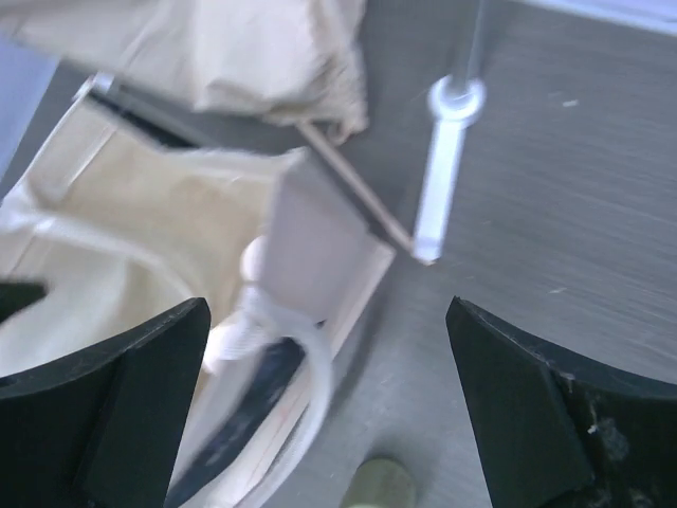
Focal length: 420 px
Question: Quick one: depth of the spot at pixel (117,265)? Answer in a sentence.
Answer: It's about 35.8 centimetres away.

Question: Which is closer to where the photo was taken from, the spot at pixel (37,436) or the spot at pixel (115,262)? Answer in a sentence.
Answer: The spot at pixel (37,436) is closest.

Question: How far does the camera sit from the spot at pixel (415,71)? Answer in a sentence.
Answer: Its depth is about 50.5 centimetres.

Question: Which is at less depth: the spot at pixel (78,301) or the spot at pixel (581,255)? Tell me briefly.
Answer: The spot at pixel (78,301), it seems.

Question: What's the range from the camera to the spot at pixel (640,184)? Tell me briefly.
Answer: Somewhere near 43.1 centimetres.

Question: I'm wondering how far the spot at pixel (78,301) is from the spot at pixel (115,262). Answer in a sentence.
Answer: The distance is about 4.2 centimetres.

